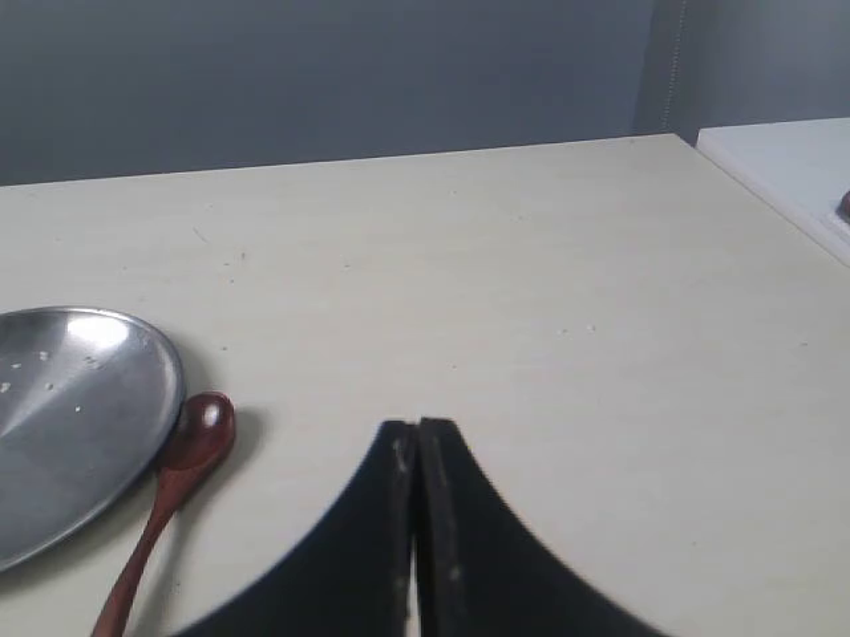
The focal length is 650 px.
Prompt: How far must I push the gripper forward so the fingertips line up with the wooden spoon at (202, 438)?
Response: 19.3 cm

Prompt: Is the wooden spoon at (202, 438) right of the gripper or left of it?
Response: left

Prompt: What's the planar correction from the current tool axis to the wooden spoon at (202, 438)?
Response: 11.1 cm to the left, 11.8 cm down

